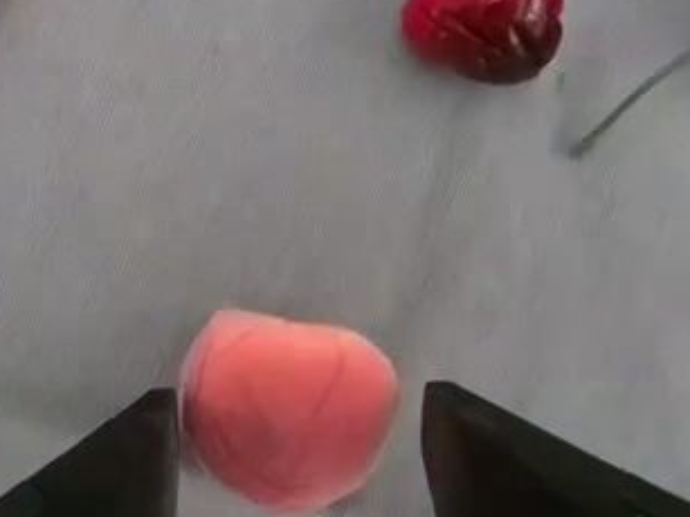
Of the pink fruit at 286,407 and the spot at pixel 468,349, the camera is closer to the pink fruit at 286,407.
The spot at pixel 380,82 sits 0.128 m from the camera.
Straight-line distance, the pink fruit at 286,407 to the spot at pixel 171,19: 0.066 m.
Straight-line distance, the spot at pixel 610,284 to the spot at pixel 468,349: 0.028 m.
